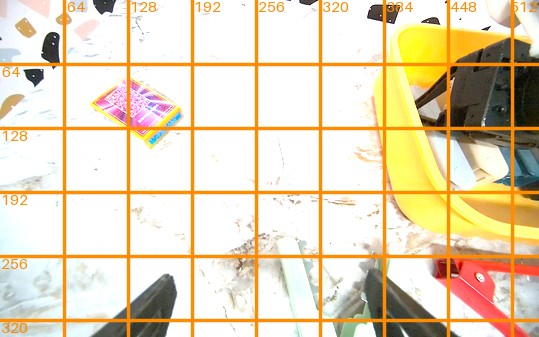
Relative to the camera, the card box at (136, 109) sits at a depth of 22.5 cm.
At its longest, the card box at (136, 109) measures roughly 9.1 cm.
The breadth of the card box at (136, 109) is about 5.9 cm.
